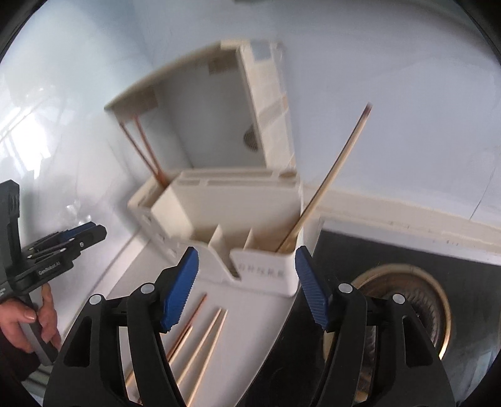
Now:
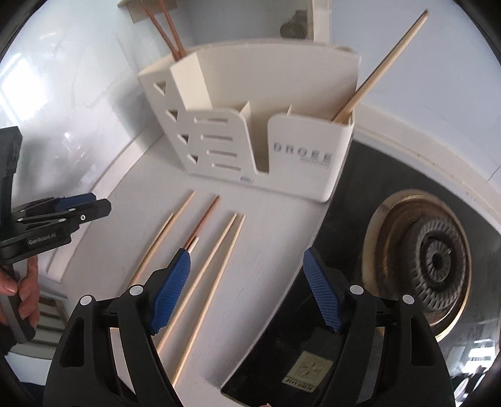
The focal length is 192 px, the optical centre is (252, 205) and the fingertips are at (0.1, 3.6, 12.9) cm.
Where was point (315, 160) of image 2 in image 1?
[272, 275]
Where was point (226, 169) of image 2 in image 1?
[210, 275]
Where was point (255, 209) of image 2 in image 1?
[235, 304]
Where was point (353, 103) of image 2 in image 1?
[299, 227]
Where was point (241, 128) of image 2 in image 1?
[212, 255]
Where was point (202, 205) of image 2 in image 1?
[194, 300]
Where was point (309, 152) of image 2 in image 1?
[266, 270]
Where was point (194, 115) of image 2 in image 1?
[177, 241]
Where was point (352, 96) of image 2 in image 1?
[298, 220]
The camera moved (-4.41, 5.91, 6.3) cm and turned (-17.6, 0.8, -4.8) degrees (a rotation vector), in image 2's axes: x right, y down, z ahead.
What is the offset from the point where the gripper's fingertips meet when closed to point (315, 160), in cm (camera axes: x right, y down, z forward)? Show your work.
In image 1: (272, 275)
Lens distortion: too large to triangulate
Depth ≈ 17.6 cm
Right of the camera ≈ 6.1 cm
Down from the camera ≈ -4.4 cm
From the fingertips = (right, down, depth) - fingertips = (6.1, -4.4, 17.6) - (0.1, 3.6, 12.9) = (6.0, -8.0, 4.7) cm
Between the fingers? no
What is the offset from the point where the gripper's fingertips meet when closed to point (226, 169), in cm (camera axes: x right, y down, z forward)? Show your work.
In image 1: (210, 275)
Lens distortion: too large to triangulate
Depth ≈ 24.3 cm
Right of the camera = (x - centre x) × depth / focal length = (226 - 252) × 24.3 / 192 = -3.3 cm
Down from the camera = (y - centre y) × depth / focal length = (169 - 205) × 24.3 / 192 = -4.6 cm
From the fingertips = (right, down, depth) - fingertips = (-3.3, -4.6, 24.3) - (0.1, 3.6, 12.9) = (-3.4, -8.2, 11.4) cm
Between the fingers? no
